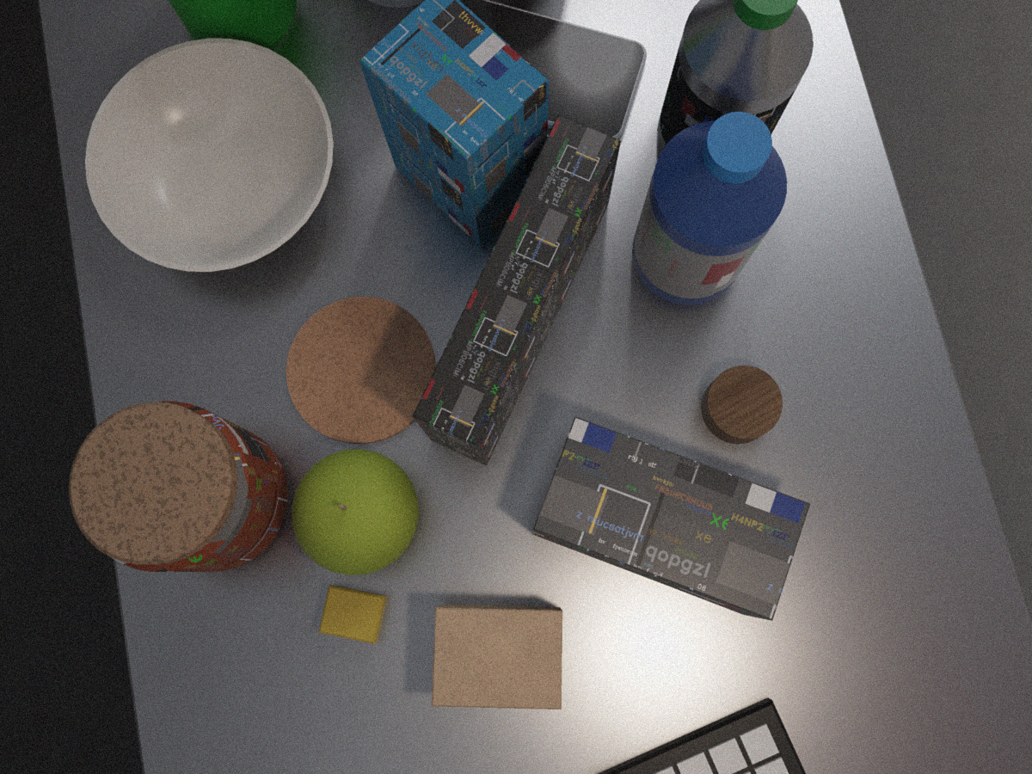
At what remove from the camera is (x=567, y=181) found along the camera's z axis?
0.52m

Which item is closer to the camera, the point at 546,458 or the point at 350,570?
the point at 350,570

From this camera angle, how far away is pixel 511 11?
0.64 meters

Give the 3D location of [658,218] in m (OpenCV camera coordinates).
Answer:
(0.074, -0.087, 0.512)

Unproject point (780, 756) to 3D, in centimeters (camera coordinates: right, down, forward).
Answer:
(14.6, 20.3, 54.2)

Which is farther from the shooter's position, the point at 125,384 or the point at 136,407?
the point at 125,384

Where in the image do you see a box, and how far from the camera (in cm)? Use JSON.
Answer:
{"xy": [519, 291], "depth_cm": 50.9}

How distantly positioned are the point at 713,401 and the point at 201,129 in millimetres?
363

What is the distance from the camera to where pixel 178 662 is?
571mm

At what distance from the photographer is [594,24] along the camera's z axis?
2.103 ft

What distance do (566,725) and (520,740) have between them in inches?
1.07

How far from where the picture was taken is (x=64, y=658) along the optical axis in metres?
1.36

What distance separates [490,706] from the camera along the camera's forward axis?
1.683 ft

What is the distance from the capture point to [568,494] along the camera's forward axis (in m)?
0.51

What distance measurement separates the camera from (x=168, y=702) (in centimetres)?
56.7

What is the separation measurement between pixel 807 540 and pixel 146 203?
0.45 meters

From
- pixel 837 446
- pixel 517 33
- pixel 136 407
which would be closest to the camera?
pixel 136 407

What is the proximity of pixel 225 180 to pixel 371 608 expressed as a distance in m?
0.28
